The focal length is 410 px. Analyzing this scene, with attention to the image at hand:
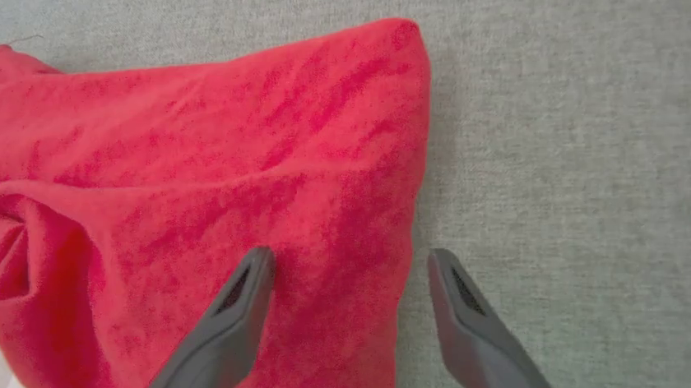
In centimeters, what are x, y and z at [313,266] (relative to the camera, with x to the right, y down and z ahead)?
(-0.9, 2.0, 11.2)

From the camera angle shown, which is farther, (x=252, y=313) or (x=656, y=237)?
(x=656, y=237)

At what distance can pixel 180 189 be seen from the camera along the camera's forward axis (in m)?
0.128

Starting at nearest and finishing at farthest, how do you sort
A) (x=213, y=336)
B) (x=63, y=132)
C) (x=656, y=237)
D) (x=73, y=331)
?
1. (x=213, y=336)
2. (x=656, y=237)
3. (x=73, y=331)
4. (x=63, y=132)

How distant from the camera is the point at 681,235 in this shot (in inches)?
4.38

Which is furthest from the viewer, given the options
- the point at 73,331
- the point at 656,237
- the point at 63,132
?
the point at 63,132

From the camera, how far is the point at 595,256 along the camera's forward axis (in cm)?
11.7

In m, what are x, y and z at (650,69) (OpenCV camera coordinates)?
(0.095, -0.039, 0.125)

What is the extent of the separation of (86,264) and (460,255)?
0.417ft

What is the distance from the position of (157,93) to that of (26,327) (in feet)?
0.299

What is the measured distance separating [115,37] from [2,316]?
5.46 inches

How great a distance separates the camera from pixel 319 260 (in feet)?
0.366

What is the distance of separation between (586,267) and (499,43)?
0.261ft

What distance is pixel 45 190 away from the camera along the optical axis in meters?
0.139

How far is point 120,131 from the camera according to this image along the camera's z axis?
0.150 m

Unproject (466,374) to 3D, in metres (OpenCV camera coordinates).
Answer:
(0.024, 0.036, 0.080)

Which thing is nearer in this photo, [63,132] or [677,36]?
[677,36]

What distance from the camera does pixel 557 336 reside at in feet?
0.378

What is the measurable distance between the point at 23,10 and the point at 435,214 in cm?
27.5

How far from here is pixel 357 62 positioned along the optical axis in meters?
0.125

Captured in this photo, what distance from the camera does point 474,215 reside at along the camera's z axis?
5.07 inches

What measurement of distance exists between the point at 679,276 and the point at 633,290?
0.013 m
